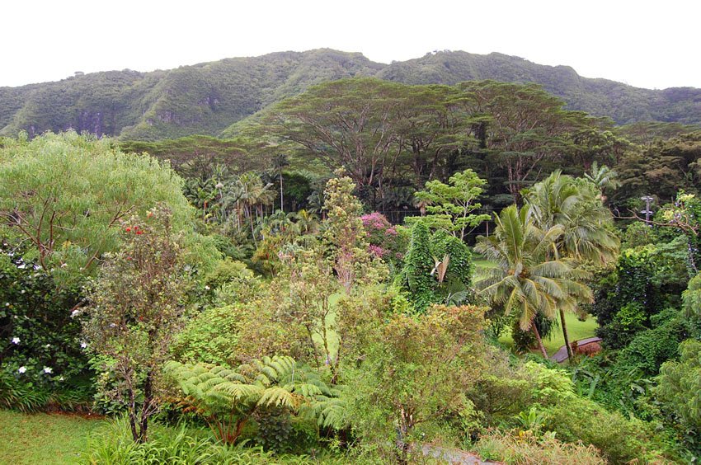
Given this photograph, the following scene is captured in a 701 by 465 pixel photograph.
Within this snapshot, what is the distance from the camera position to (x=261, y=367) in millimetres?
6156

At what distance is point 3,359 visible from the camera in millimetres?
7094

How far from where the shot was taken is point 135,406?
7.09m

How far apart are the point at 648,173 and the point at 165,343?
35.8 meters

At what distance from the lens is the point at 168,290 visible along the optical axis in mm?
5215

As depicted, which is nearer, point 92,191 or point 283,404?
point 283,404

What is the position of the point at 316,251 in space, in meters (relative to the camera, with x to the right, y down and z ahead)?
(-0.62, 0.34, 7.89)

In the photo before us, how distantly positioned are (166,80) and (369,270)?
84.1 metres

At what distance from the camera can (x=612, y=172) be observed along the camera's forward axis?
30.1 m

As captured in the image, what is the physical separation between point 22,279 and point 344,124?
28.4 m

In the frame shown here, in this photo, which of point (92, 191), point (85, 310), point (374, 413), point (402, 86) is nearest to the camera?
point (374, 413)

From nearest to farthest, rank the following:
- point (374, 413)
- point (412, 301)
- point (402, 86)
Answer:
point (374, 413), point (412, 301), point (402, 86)

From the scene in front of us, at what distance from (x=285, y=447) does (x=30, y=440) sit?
142 inches

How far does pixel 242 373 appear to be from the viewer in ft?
20.8

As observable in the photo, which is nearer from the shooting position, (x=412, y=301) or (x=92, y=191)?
(x=92, y=191)

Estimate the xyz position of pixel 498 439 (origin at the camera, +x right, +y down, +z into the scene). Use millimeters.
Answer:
(2292, 3211, 6742)

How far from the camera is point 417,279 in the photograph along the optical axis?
1355 cm

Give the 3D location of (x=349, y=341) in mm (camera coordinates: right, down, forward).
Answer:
(-16, 1395, 5559)

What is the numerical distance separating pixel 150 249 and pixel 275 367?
2358mm

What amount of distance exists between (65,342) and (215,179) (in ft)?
96.7

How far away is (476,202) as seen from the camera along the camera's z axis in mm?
35500

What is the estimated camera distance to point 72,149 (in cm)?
1085

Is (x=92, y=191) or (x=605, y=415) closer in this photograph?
(x=605, y=415)
